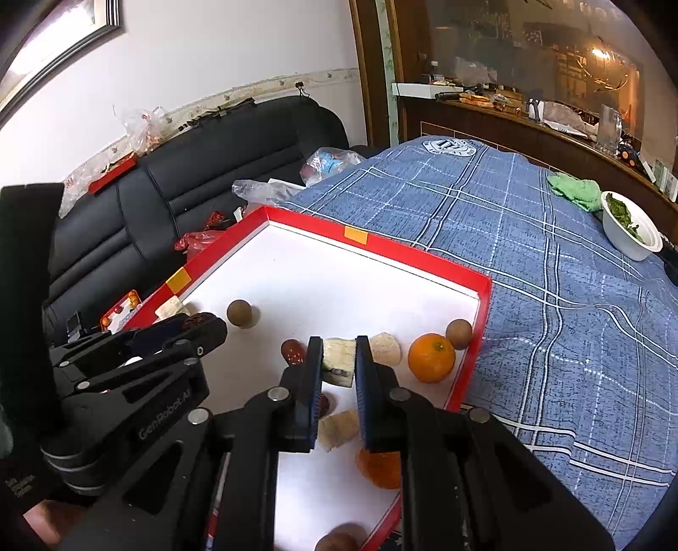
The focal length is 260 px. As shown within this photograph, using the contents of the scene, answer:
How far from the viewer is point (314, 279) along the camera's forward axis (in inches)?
8.96

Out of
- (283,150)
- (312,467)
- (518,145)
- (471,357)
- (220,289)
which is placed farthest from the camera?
(283,150)

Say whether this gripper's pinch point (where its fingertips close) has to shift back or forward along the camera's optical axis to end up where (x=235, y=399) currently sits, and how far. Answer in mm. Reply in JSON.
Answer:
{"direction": "forward", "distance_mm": 26}

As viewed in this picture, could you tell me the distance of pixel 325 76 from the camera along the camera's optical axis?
1054mm

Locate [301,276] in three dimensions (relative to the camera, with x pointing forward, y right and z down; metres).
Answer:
(0.231, -0.031, -0.003)

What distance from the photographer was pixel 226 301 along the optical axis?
21.7 centimetres

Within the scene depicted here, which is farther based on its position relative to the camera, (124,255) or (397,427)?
(124,255)

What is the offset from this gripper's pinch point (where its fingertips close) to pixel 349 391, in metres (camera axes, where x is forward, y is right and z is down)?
(0.026, 0.007, 0.034)

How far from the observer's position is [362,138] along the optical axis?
52.81 inches

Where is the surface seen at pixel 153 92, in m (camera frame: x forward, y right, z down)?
(0.662, -0.757, -0.777)

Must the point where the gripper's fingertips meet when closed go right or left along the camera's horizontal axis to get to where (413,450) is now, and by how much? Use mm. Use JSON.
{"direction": "right", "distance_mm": 18}

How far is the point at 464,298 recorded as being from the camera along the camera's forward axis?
0.197 m

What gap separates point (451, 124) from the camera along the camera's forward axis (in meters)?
0.731

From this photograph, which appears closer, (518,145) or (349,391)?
(349,391)

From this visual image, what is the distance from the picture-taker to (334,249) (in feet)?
0.829

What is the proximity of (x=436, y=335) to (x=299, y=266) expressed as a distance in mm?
140

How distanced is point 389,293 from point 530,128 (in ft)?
2.355

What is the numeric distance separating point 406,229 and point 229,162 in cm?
85.0

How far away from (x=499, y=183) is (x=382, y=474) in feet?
1.420

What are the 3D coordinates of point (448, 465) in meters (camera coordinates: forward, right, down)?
(0.045, 0.026, 0.043)

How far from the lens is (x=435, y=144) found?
46.1 cm

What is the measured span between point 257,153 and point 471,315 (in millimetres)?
986

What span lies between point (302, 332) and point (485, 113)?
833 millimetres

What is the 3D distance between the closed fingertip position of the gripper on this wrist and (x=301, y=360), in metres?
0.042

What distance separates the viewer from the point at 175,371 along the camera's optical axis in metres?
0.088

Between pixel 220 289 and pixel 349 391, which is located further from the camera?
pixel 220 289

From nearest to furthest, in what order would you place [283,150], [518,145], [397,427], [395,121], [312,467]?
[397,427]
[312,467]
[518,145]
[283,150]
[395,121]
